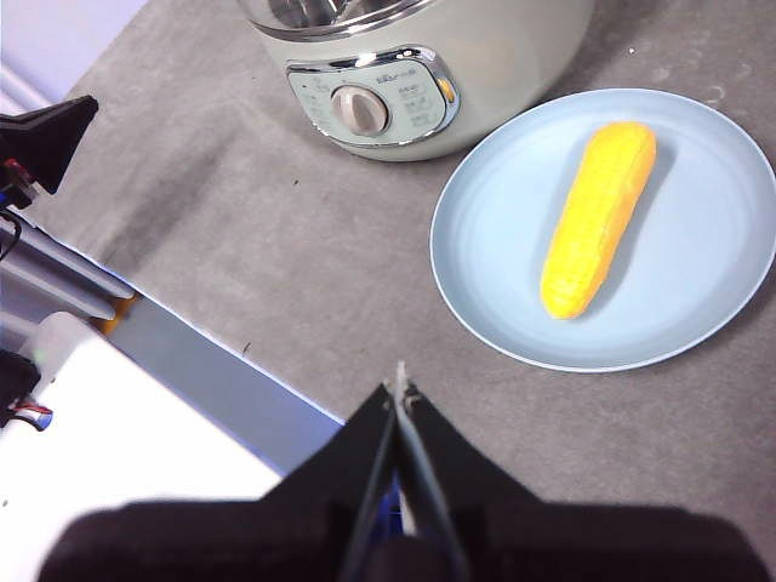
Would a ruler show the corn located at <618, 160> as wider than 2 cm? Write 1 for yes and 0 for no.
1
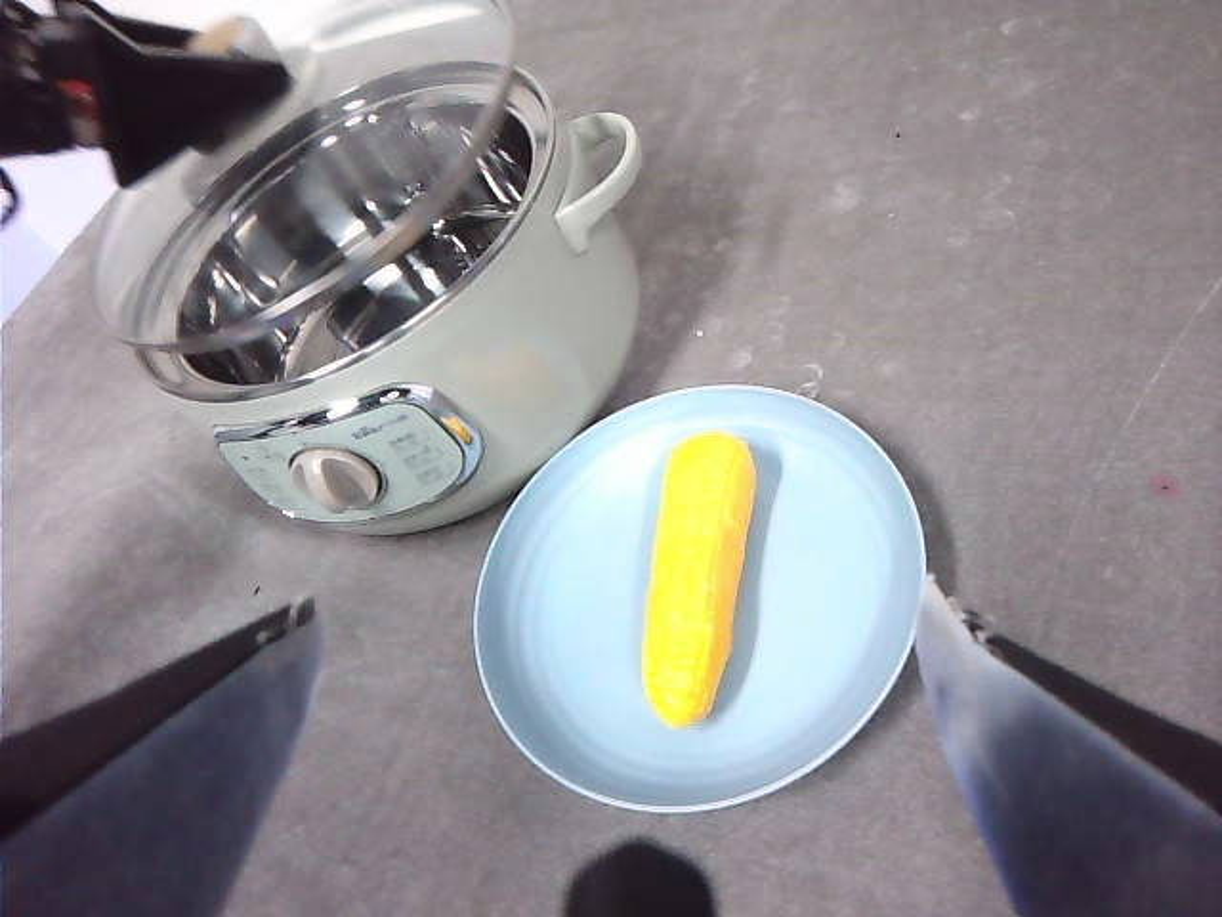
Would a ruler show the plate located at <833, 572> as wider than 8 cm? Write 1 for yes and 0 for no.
1
